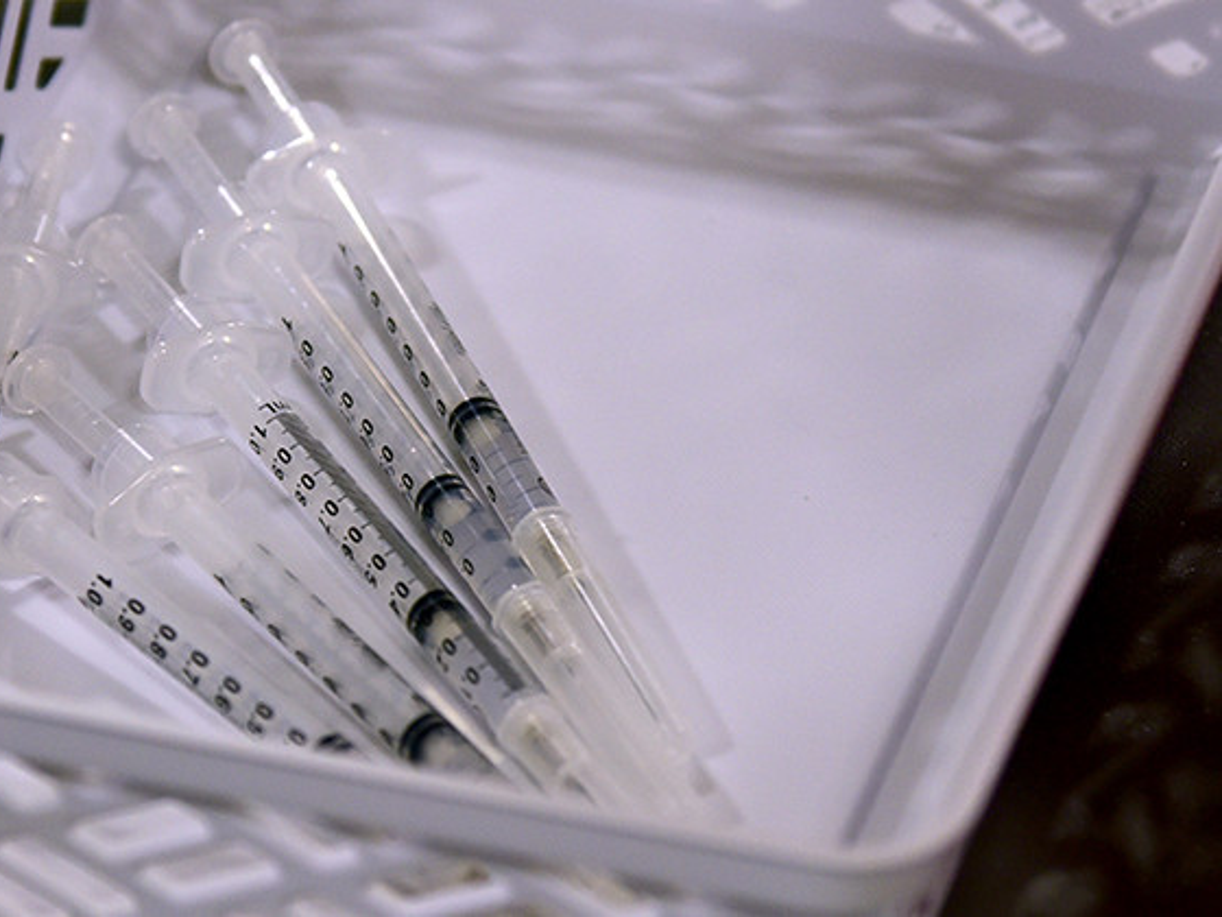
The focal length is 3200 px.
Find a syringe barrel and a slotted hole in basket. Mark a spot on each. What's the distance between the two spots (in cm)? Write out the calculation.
Syringe barrel: at (177, 638), depth ≈ 47.6 cm
Slotted hole in basket: at (212, 874), depth ≈ 45.1 cm
Difference across the image ≈ 3.3 cm
Depth difference = 47.6 − 45.1 = 2.5 cm
Total distance = √(difference across the image² + depth difference²) = √(3.3² + 2.5²) = 4.1 cm
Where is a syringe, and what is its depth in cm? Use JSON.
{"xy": [426, 348], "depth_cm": 51.8}
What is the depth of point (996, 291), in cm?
54.1
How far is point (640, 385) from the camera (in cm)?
52.6
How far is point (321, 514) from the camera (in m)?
0.496
